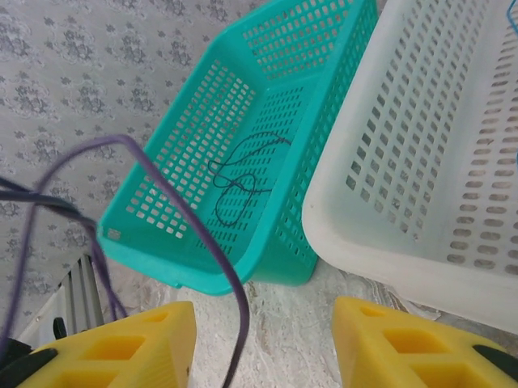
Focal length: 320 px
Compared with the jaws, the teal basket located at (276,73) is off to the right.
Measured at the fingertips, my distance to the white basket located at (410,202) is 16.1 cm.
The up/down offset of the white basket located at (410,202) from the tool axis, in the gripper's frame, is 2.5 cm down.
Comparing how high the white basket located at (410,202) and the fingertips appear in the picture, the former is higher.
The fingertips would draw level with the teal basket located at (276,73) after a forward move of 42.7 cm.
